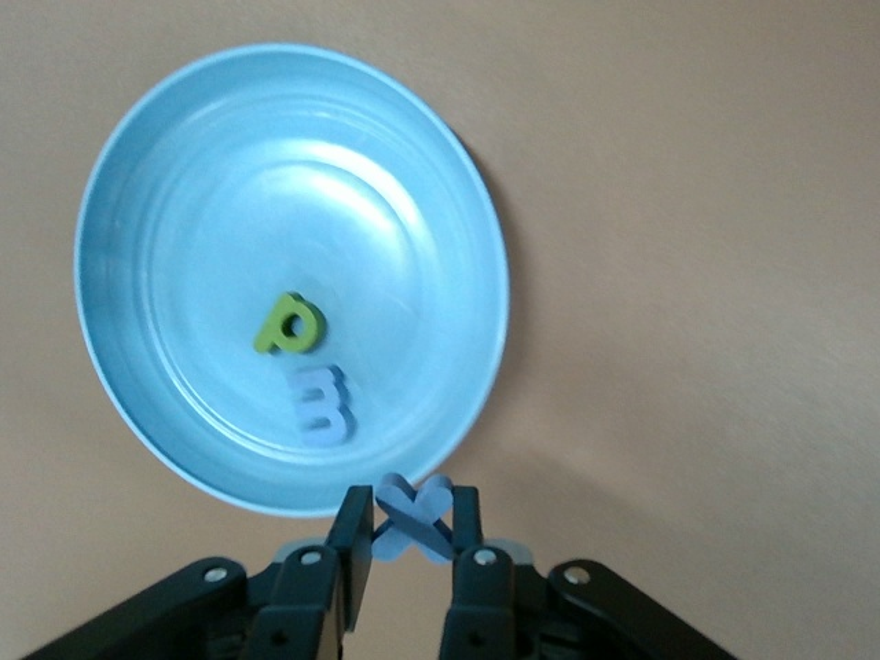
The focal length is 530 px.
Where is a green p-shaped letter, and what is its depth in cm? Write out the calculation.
Position in the image: (294, 326)
Edges: (268, 317), (314, 345)
Size in pixels = √((314 - 268)² + (345 - 317)²) = 54 px
True size ≈ 2.4 cm
Distance from the camera = focal length · true size / size in pixels = 530 · 2.4 / 54 = 23.6 cm
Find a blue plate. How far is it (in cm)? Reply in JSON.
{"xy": [277, 171], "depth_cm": 24.0}
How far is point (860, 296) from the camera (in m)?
0.206
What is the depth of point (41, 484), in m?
0.300
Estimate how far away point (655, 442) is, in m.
0.230
